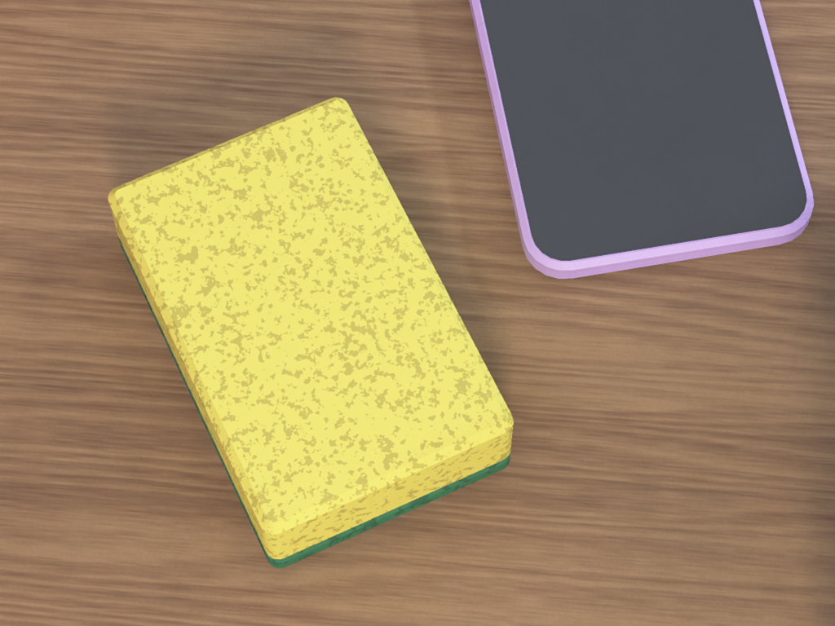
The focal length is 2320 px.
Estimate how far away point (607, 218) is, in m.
0.59
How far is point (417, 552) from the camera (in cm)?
56.7
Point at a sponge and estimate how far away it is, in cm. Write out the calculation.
Location: (311, 331)
Endpoints: (227, 141), (402, 514)
Apparent size = √((402 − 227)² + (514 − 141)²) = 412 px
Actual size ≈ 10.3 cm
Distance = focal length × actual size / apparent size = 2320 × 10.3 / 412 = 58.0 cm
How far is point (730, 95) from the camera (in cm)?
60.9
